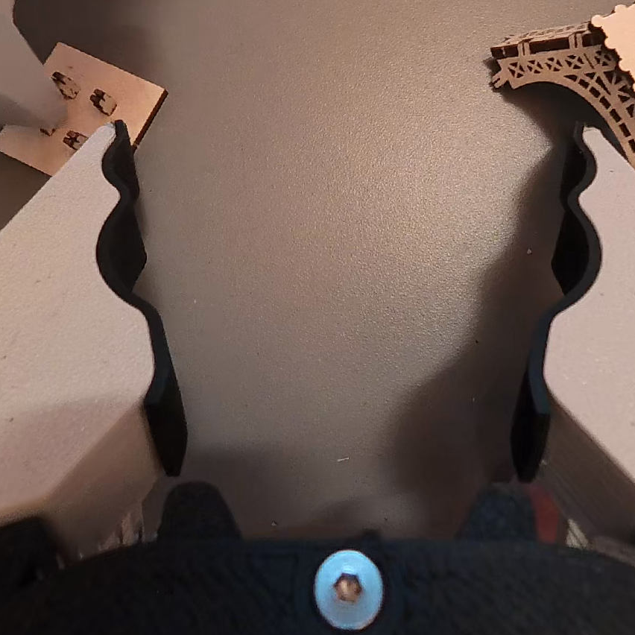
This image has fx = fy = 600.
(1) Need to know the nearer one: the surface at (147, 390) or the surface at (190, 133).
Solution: The surface at (147, 390).
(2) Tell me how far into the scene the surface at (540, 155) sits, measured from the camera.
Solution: Approx. 140 mm.
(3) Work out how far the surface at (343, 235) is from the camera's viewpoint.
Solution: Approx. 144 mm.
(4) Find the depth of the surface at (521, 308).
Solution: Approx. 141 mm.
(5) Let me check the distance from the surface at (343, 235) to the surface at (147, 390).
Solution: Approx. 79 mm.
